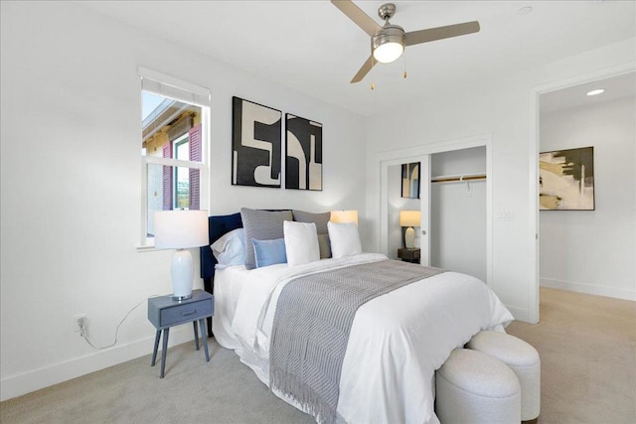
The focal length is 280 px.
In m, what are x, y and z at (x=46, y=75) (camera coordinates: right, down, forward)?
(-1.97, -0.99, 2.07)

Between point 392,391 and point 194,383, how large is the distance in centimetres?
147

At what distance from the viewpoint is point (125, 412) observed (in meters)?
1.74

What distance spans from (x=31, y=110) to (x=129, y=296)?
1549 mm

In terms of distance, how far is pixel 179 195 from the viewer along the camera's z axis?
9.18 ft

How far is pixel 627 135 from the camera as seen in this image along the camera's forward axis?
12.4ft

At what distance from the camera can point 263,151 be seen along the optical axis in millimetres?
3385

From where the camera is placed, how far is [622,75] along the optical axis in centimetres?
278

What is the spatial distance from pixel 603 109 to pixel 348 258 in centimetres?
427

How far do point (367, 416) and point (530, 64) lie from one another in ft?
12.2

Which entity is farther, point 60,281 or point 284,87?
point 284,87

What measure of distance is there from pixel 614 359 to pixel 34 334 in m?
4.44

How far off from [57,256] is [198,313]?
109 centimetres

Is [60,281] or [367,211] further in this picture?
[367,211]

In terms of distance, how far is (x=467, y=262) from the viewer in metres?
4.39

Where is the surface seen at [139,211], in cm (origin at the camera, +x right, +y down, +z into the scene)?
(-155, -1, 247)

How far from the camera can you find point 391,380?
4.35ft

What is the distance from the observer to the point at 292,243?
258 centimetres

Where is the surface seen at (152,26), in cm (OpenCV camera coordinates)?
(-143, -161, 246)

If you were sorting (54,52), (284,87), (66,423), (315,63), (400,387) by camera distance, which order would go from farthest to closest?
(284,87) > (315,63) > (54,52) > (66,423) > (400,387)

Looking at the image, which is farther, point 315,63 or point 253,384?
point 315,63

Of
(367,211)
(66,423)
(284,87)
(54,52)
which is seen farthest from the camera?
(367,211)

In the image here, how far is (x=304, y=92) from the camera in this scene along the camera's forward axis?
151 inches
